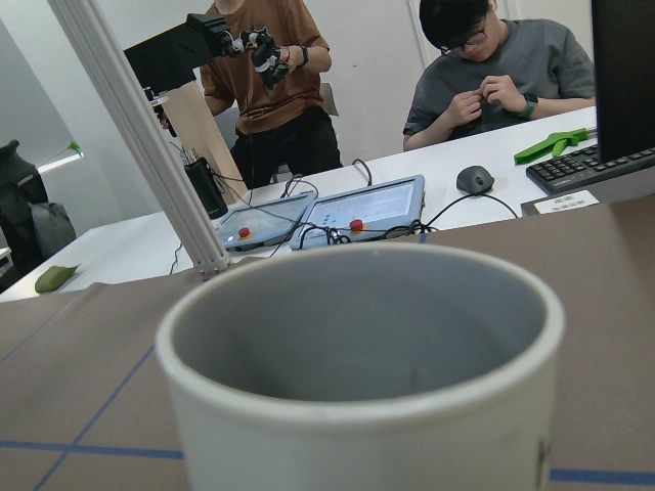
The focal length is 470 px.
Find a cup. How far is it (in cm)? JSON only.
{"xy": [381, 365], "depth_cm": 14.6}
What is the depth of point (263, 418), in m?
0.074
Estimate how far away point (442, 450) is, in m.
0.075
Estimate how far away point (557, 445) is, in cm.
37.2
